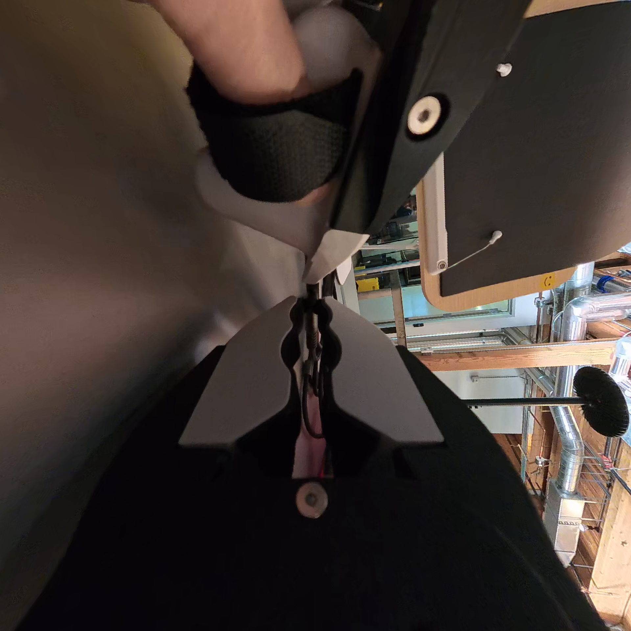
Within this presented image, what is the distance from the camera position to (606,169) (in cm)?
35.6

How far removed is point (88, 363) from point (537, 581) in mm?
103

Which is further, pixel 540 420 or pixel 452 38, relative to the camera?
pixel 540 420

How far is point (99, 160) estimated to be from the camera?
7.8 cm

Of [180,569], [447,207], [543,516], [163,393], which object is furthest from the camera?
[543,516]

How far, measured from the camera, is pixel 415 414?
0.071 m

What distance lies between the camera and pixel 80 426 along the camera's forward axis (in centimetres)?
6.7

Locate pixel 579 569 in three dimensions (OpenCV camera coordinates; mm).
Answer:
(4105, 3946, 4120)

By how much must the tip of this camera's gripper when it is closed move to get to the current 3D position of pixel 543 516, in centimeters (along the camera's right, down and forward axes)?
(355.7, 313.2, 397.9)

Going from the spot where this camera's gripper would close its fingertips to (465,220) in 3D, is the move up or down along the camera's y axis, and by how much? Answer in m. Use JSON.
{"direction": "up", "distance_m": 0.114}

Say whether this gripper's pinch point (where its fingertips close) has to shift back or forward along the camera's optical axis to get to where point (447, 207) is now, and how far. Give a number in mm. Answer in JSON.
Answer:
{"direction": "forward", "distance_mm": 180}

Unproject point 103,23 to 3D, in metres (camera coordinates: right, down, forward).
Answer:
(-0.067, -0.092, 0.083)

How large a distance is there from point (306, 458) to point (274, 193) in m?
0.201

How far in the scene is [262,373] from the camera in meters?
0.084

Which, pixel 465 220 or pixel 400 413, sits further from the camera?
pixel 465 220

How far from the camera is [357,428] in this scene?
68mm

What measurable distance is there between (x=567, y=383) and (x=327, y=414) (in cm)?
402.6

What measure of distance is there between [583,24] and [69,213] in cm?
50.8

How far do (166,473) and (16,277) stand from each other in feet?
0.178

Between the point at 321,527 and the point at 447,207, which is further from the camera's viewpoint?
the point at 447,207

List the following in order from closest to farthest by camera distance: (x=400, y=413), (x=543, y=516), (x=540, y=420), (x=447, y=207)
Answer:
(x=400, y=413) < (x=447, y=207) < (x=543, y=516) < (x=540, y=420)

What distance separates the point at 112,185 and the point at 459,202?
1.171ft

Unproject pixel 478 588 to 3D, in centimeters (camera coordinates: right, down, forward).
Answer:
(2.5, 4.1, 4.0)

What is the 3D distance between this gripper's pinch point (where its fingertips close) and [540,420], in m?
6.249

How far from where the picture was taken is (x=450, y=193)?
321mm

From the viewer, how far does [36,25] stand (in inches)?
2.61

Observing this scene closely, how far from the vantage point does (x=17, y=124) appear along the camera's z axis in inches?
2.40
